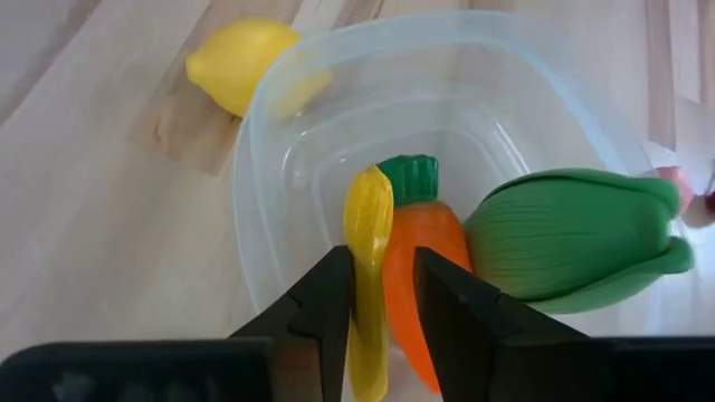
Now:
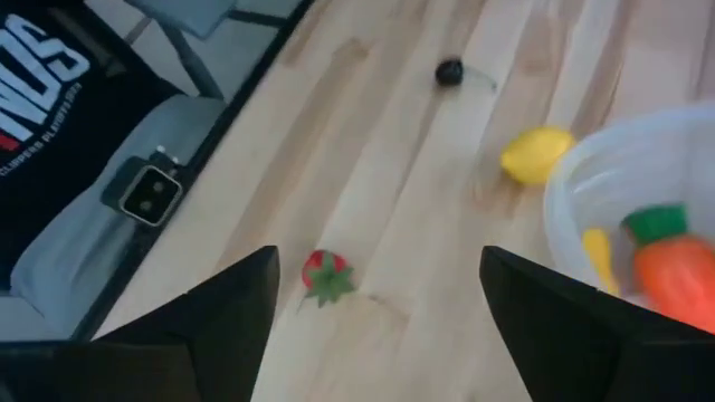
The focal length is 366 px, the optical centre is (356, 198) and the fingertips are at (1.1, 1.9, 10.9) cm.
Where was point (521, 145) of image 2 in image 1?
[218, 44]
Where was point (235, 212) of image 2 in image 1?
out of view
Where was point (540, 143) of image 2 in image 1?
[249, 44]
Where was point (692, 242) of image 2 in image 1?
[437, 213]
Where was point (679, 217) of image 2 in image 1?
[431, 178]
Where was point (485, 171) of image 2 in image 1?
[183, 93]
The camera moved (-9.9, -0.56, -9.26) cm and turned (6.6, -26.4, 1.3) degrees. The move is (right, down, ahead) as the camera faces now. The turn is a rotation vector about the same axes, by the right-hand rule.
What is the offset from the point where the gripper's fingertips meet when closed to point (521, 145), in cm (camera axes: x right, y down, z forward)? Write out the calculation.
Match in image 1: (218, 44)
Lens distortion: small
Corrected for the turn = (218, 44) rotated by (-6.6, 26.4, -1.3) degrees = (392, 101)
Shift in x = 392 - 521 = -129 px
Pixels from centre = 392 - 356 = 36 px
Depth = (focal length * move right - pixels from centre * move ahead) / shift = (366 * (-9.9) - 36 * (-9.26)) / (-129) = (-3623.4 - (-333.36)) / (-129) = -3290.04 / (-129) = 25.5 cm
Right of the camera = (x - centre x) * depth / focal length = (521 - 356) * 25.5 / 366 = 11.5 cm
Down from the camera = (y - centre y) * depth / focal length = (145 - 198) * 25.5 / 366 = -3.7 cm
Offset = (right, down, depth) - fingertips = (11.5, -3.7, 25.5) - (1.1, 1.9, 10.9) = (10.4, -5.6, 14.6) cm
Between the fingers? no
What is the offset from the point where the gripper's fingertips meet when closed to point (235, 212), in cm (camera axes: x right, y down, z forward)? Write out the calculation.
Match in image 1: out of view, so can't triangulate
Depth ≈ 31.8 cm
Right of the camera = (x - centre x) * depth / focal length = (235 - 356) * 31.8 / 366 = -10.5 cm
Down from the camera = (y - centre y) * depth / focal length = (212 - 198) * 31.8 / 366 = 1.2 cm
Offset = (right, down, depth) - fingertips = (-10.5, 1.2, 31.8) - (1.1, 1.9, 10.9) = (-11.6, -0.7, 20.9) cm
Between the fingers? no
